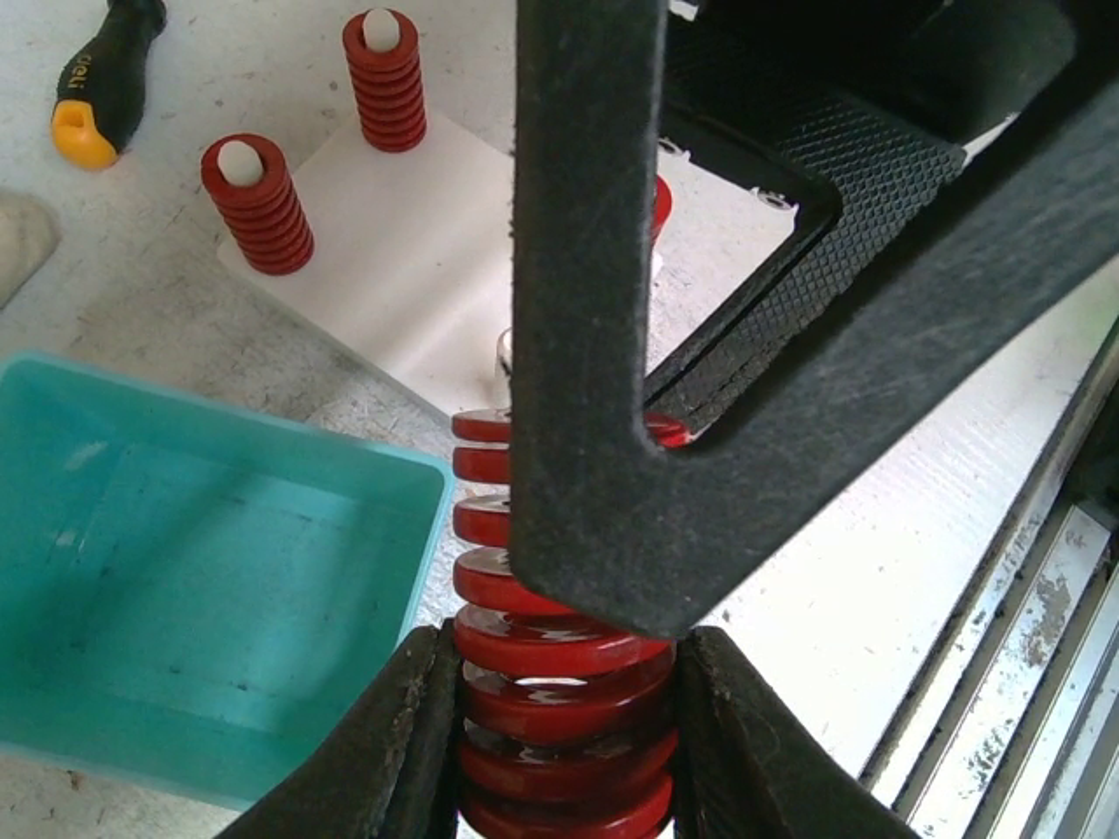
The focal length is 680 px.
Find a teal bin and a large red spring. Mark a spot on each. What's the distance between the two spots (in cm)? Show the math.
Teal bin: pixel (215, 563), depth: about 26.3 cm
Large red spring: pixel (569, 738), depth: about 7.9 cm
Difference in the image plane: about 13.9 cm
Depth difference = 26.3 - 7.9 = 18.4 cm
Total distance = sqrt(difference in the image plane^2 + depth difference^2) = sqrt(13.9^2 + 18.4^2) = 23.1 cm
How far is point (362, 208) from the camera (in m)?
0.305
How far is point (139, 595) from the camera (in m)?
0.256
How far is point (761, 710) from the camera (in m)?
0.066
